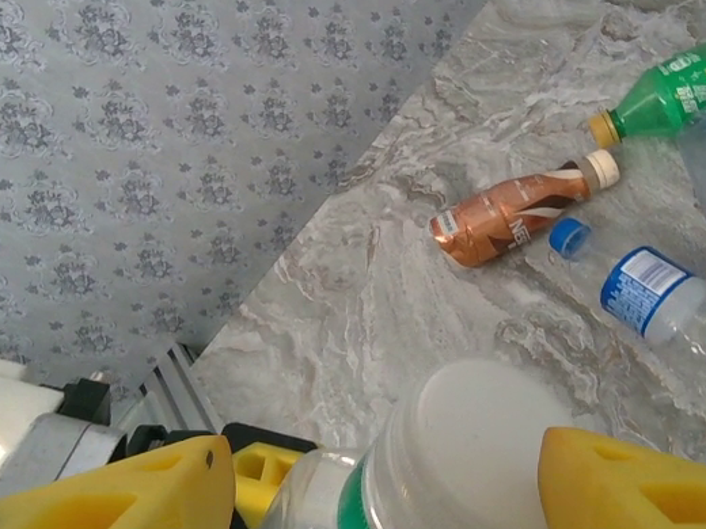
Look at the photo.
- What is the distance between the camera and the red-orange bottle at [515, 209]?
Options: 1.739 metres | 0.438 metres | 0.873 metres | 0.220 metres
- 0.438 metres
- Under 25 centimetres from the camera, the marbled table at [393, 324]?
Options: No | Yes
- No
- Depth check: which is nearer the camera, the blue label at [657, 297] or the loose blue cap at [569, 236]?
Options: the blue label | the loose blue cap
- the blue label
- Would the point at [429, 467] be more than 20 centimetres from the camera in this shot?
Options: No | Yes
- No
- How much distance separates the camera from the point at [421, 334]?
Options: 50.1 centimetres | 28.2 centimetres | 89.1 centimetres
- 50.1 centimetres
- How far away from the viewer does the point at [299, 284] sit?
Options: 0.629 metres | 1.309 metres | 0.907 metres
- 0.629 metres
